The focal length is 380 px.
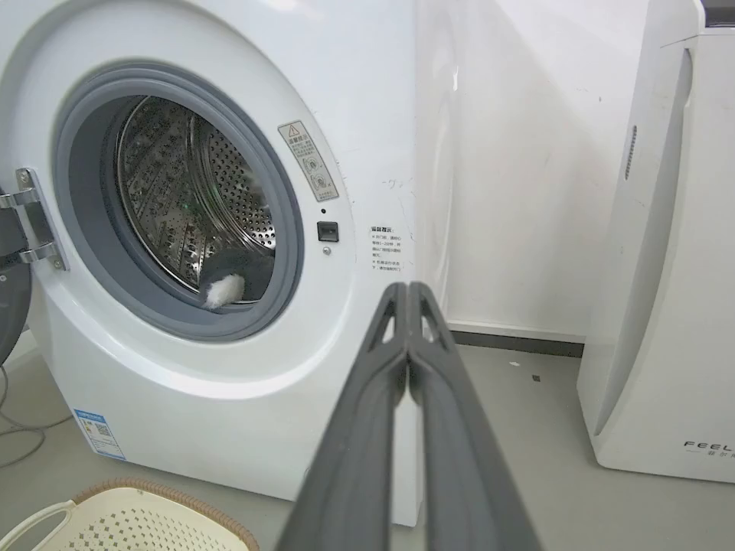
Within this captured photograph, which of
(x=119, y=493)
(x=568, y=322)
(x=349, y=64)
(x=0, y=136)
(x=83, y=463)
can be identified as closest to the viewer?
(x=349, y=64)

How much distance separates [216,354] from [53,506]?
0.266 meters

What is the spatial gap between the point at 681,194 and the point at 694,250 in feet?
0.238

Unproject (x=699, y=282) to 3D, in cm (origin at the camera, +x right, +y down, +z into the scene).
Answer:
(42.1, 0.8, 43.7)

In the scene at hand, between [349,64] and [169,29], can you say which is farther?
[169,29]

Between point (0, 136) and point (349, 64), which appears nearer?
point (349, 64)

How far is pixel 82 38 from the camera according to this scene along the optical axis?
0.405 meters

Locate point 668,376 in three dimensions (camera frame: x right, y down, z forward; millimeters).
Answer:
(439, 149, 508)

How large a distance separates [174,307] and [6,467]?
0.568 meters

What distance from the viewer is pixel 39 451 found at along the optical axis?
798 mm

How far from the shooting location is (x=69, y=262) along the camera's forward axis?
557 millimetres

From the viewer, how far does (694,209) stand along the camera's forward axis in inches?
16.07

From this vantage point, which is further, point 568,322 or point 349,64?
point 568,322

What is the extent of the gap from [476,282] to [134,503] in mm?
767

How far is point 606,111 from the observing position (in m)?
0.687

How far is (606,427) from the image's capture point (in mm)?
603

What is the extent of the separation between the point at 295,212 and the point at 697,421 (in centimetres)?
66.4

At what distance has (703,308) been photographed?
44.8cm

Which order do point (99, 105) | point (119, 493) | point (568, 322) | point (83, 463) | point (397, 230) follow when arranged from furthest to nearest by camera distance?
1. point (568, 322)
2. point (83, 463)
3. point (119, 493)
4. point (99, 105)
5. point (397, 230)

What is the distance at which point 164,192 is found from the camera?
0.613 meters

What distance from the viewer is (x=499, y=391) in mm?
845

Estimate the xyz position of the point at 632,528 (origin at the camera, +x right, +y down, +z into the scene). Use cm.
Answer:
(41.5, 39.9, 54.5)

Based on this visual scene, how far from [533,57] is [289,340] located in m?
0.684
